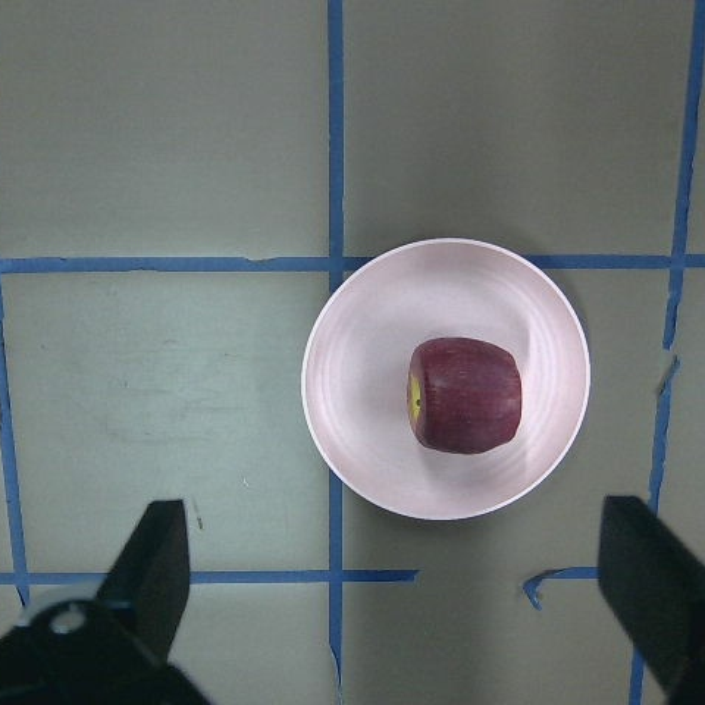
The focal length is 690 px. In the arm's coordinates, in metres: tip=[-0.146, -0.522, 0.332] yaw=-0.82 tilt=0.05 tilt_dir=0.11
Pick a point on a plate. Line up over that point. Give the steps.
Plate: at (445, 287)
Where the gripper would land: (355, 328)
Offset right in the picture ~ 0.063 m
Offset up in the picture ~ 0.028 m
Picture right, in the arm's axes = (cos(yaw), sin(yaw)) = (cos(-0.82), sin(-0.82)) = (0.682, -0.731)
Picture up, in the arm's axes = (-sin(yaw), cos(yaw)) = (0.731, 0.682)
Move = offset right * picture right + offset up * picture up = 0.063 * (0.682, -0.731) + 0.028 * (0.731, 0.682) = (0.063, -0.027) m
Goal = tip + move = (-0.146, -0.522) + (0.063, -0.027) = (-0.083, -0.549) m
Length of the move = sqrt(0.063**2 + (-0.027)**2) = 0.069 m
Lined up before moving (within 0.02 m)? 0.069 >= 0.02, so no
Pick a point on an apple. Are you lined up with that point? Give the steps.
Apple: at (463, 389)
Where the gripper would land: (355, 328)
Offset right in the picture ~ 0.063 m
Offset up in the picture ~ -0.029 m
Picture right, in the arm's axes = (cos(yaw), sin(yaw)) = (cos(-0.82), sin(-0.82)) = (0.682, -0.731)
Picture up, in the arm's axes = (-sin(yaw), cos(yaw)) = (0.731, 0.682)
Move = offset right * picture right + offset up * picture up = 0.063 * (0.682, -0.731) + (-0.029) * (0.731, 0.682) = (0.022, -0.066) m
Goal = tip + move = (-0.146, -0.522) + (0.022, -0.066) = (-0.124, -0.588) m
Length of the move = sqrt(0.022**2 + (-0.066)**2) = 0.070 m
Lined up (within 0.02 m)? 0.070 >= 0.02, so no
